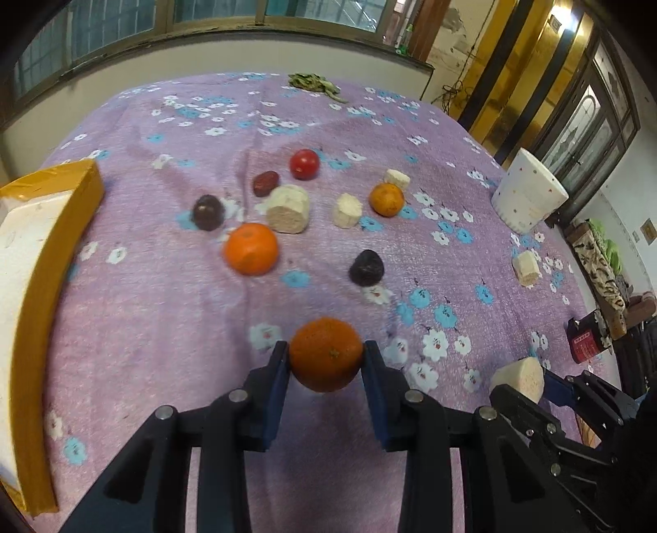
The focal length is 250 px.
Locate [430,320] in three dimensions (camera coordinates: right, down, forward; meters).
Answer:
(0.081, 0.029, 0.178)

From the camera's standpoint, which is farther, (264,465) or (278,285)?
(278,285)

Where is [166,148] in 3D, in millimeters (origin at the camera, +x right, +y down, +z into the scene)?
(-187, -160, 225)

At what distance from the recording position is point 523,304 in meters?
0.212

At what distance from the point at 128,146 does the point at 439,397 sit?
1.403ft

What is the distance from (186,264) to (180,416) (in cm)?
11.6

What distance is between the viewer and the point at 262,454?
0.110m

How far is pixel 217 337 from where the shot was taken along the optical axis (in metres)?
0.139

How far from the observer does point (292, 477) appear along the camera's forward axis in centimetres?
10.6

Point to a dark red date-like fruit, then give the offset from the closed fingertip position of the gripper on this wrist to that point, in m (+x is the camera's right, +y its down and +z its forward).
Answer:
(266,183), offset (-0.049, -0.118, 0.068)

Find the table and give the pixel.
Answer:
(164,312)

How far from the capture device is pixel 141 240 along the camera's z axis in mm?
159

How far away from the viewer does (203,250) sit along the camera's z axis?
0.166 meters

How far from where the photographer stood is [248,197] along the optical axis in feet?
0.661

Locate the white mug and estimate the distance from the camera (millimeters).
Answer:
(528, 197), 239 millimeters

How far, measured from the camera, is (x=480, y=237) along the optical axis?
0.824 feet

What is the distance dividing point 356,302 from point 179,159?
0.773 feet

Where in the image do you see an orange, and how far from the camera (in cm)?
(327, 355), 10.3 cm

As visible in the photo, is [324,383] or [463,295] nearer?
[324,383]

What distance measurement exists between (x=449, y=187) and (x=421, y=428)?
1.049 ft
